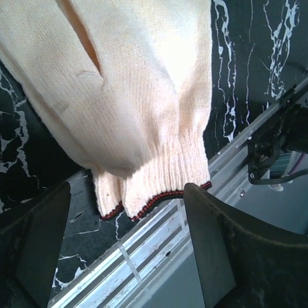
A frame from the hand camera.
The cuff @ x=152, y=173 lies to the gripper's right.
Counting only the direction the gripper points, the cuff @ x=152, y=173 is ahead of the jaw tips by 2.1 cm.
